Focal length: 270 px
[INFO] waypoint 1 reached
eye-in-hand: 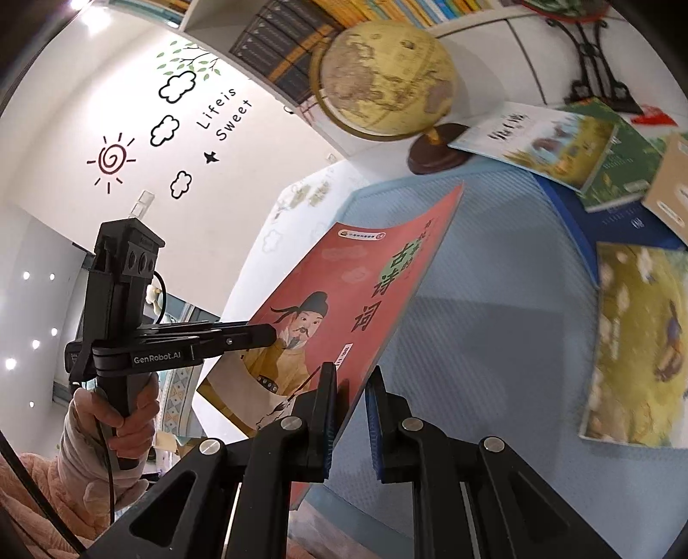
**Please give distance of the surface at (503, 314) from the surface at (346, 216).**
approx. 324 mm

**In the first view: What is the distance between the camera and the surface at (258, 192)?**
approx. 1497 mm

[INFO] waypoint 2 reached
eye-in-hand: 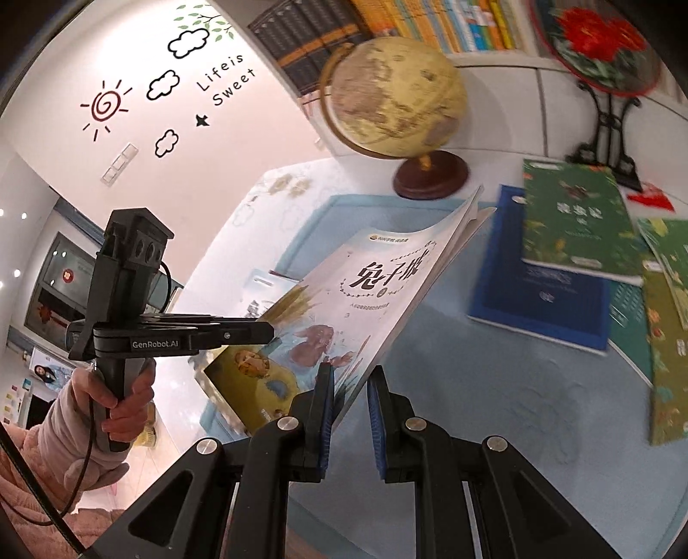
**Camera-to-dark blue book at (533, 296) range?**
approx. 229 mm

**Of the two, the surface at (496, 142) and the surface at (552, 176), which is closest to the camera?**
the surface at (552, 176)

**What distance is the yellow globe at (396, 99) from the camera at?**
approx. 236 mm

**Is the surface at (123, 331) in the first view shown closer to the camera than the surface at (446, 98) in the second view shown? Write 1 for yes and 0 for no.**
1

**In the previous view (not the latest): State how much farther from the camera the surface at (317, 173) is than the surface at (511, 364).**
approx. 494 mm

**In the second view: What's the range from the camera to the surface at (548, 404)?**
approx. 181 mm

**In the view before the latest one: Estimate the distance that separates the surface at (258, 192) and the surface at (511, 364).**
approx. 1650 mm

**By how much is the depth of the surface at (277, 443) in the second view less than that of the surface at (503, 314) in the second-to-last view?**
145 mm

